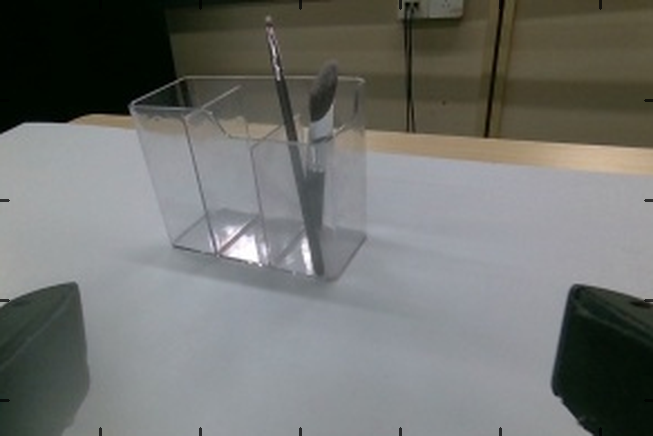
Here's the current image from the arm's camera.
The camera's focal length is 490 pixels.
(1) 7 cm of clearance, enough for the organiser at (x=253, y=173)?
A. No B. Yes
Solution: A
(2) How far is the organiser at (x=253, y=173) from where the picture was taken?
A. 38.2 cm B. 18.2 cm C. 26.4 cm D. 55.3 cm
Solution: C
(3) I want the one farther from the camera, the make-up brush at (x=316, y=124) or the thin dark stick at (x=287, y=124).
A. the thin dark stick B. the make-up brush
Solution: A
